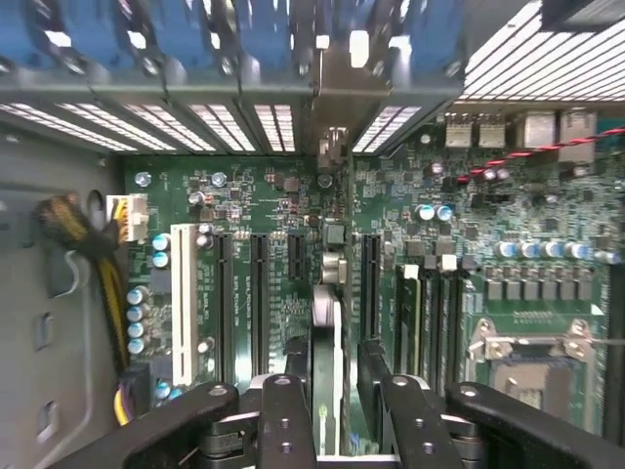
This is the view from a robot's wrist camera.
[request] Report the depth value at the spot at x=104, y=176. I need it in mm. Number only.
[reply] 203
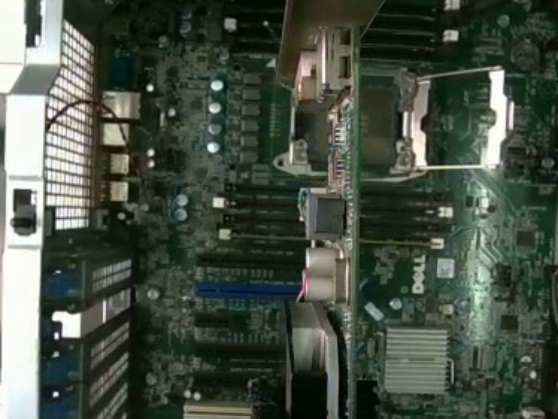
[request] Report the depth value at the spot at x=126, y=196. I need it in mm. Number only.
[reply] 382
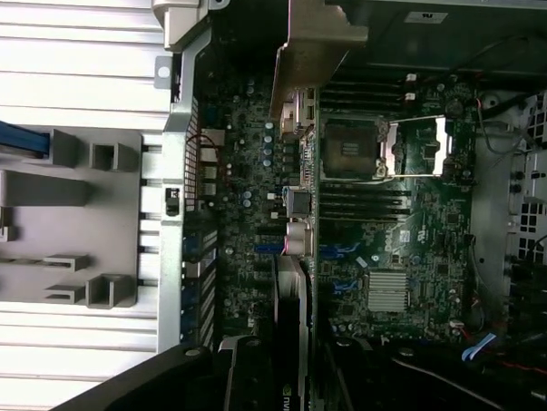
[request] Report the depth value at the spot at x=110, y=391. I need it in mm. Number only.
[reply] 79
